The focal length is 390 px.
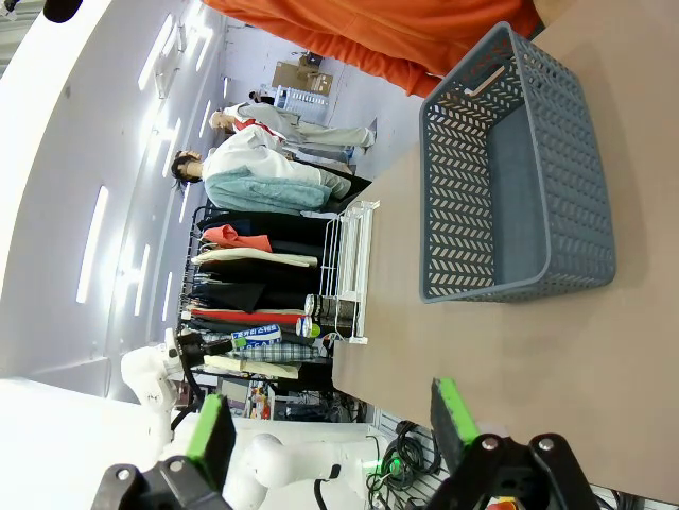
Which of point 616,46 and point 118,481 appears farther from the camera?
point 616,46

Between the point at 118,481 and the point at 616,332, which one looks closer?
the point at 118,481

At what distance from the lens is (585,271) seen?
32.6 centimetres

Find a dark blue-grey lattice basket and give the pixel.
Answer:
[468,181]

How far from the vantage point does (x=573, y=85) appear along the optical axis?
38.4 cm

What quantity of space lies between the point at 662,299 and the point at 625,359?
7.5cm

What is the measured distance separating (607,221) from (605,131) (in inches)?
4.60

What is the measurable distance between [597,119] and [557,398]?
1.141ft

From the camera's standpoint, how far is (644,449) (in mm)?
260

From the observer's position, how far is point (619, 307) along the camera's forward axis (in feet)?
1.092

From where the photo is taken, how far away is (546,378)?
16.80 inches

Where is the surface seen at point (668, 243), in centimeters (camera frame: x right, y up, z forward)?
(33.1, 2.3, 27.8)

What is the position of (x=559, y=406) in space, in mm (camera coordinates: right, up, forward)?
(274, -169, 395)

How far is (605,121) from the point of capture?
364 millimetres

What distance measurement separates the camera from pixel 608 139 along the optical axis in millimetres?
362

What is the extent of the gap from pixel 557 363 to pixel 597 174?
0.761ft

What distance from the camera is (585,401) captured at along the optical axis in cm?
35.8
